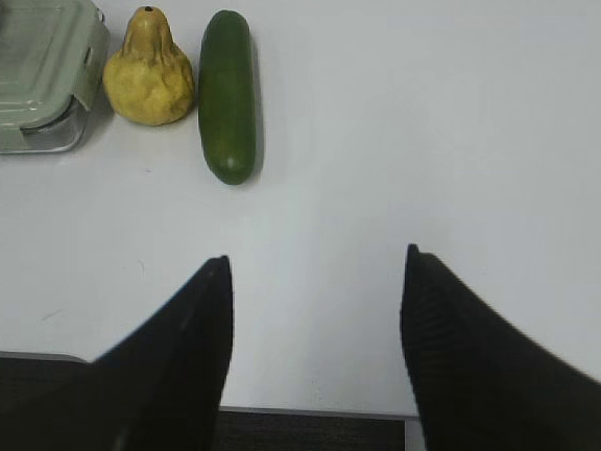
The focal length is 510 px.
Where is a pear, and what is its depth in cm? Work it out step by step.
Pixel: (147, 75)
Edge pixels: (105, 92), (181, 51)
Apparent size = sqrt((181 - 105)**2 + (92 - 51)**2) = 86 px
Actual size ~ 6.4 cm
Depth = focal length * actual size / apparent size = 510 * 6.4 / 86 = 38.0 cm
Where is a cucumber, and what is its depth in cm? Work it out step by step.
Pixel: (226, 98)
Edge pixels: (198, 99), (253, 96)
Apparent size = sqrt((253 - 198)**2 + (99 - 96)**2) = 55 px
Actual size ~ 4.3 cm
Depth = focal length * actual size / apparent size = 510 * 4.3 / 55 = 39.9 cm
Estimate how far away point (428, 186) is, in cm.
39.5
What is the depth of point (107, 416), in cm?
6.3
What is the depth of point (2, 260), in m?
0.360
